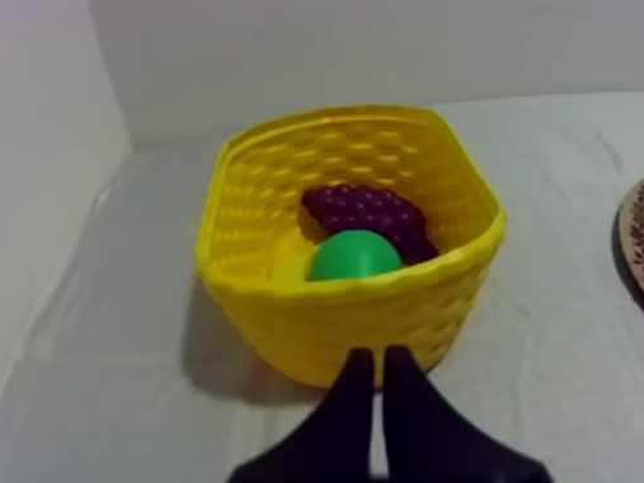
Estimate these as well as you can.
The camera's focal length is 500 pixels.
Question: From the camera's viewpoint, is point <315, 388> closer in than point <256, 260>?
A. No B. Yes
Answer: B. Yes

Question: In this picture, how far from the camera is point <575, 424>?
A. 378 mm B. 269 mm
Answer: B. 269 mm

Question: What distance separates point <336, 239> from the camera?
A. 360 mm B. 761 mm
Answer: A. 360 mm

Question: Please estimate how far point <315, 388> lies from point <426, 210>.
A. 184 mm B. 288 mm
Answer: A. 184 mm

Question: What depth would a depth sensor at the camera report for point <590, 320>?
A. 690 mm B. 1450 mm C. 329 mm
Answer: C. 329 mm

